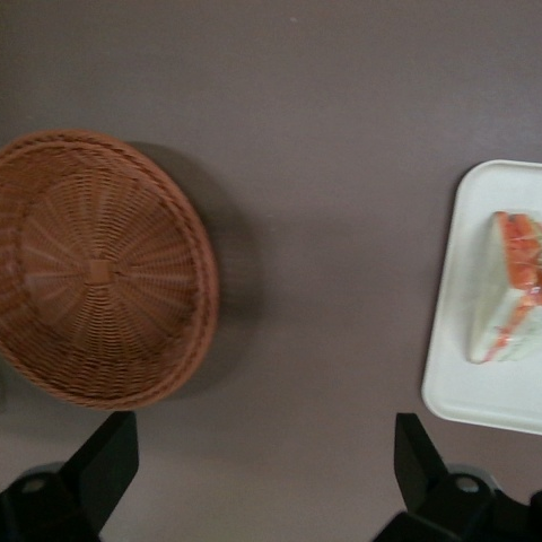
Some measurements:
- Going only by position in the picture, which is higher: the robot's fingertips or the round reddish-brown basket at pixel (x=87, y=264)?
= the round reddish-brown basket at pixel (x=87, y=264)
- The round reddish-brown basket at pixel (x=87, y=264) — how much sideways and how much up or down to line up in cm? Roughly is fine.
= 22 to the left and 1 up
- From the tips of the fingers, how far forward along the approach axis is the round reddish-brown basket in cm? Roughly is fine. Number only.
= 33
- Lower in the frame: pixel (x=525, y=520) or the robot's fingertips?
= pixel (x=525, y=520)
